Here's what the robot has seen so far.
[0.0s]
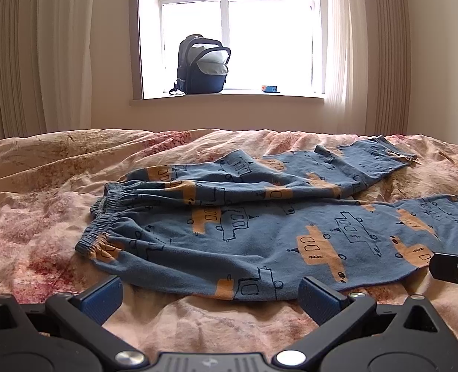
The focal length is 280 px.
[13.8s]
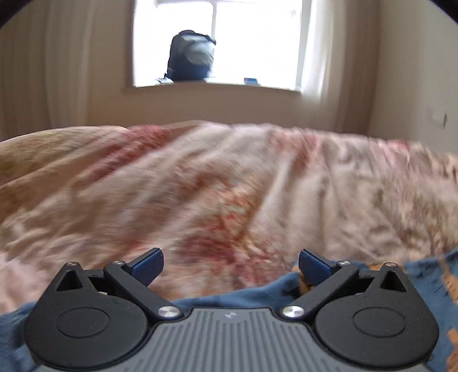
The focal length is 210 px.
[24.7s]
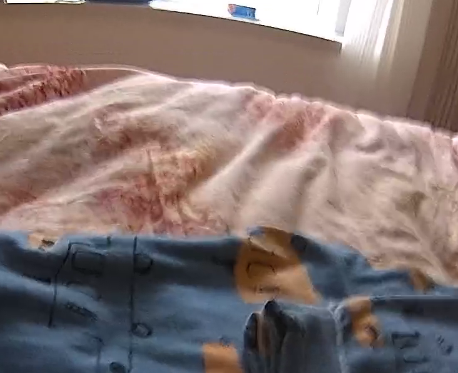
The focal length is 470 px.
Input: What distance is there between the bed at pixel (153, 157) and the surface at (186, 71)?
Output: 134.5 cm
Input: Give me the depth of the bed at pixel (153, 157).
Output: The camera is 34.1 cm from the bed at pixel (153, 157).
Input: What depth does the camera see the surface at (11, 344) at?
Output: The surface at (11, 344) sits about 16.4 cm away.
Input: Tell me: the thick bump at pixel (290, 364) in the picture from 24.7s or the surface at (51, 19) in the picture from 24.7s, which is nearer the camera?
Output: The thick bump at pixel (290, 364) in the picture from 24.7s is closest.
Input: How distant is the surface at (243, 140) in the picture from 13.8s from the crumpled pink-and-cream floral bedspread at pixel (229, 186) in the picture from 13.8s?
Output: ~12.3 cm
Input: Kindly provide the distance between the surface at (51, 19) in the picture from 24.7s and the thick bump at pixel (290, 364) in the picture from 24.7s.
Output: Around 158.4 cm, point to point.
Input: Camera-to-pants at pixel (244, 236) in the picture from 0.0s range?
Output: I'd estimate 30.2 cm.
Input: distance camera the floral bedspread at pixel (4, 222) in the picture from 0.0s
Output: Around 30.9 cm.
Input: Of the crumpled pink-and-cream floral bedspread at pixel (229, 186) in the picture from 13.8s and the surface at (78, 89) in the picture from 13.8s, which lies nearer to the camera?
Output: Going with the crumpled pink-and-cream floral bedspread at pixel (229, 186) in the picture from 13.8s.
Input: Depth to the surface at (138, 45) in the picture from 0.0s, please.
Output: Around 156.7 cm.
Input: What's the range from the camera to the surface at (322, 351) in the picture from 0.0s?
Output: The camera is 6.0 cm from the surface at (322, 351) in the picture from 0.0s.
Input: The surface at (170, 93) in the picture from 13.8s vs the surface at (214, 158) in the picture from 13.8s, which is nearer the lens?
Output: the surface at (214, 158) in the picture from 13.8s
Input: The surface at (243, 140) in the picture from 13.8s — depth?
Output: Roughly 32.1 cm from the viewpoint.
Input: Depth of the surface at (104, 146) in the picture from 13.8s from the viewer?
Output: Depth: 26.0 cm.
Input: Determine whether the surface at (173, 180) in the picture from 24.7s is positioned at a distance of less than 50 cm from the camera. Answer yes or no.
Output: Yes.
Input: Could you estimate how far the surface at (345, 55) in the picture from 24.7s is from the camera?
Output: 166.8 cm or so.
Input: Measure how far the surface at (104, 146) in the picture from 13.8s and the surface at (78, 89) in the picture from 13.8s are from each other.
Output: About 131.8 cm.
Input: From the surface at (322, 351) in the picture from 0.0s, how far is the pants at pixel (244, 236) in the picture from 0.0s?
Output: Just about 24.2 cm.
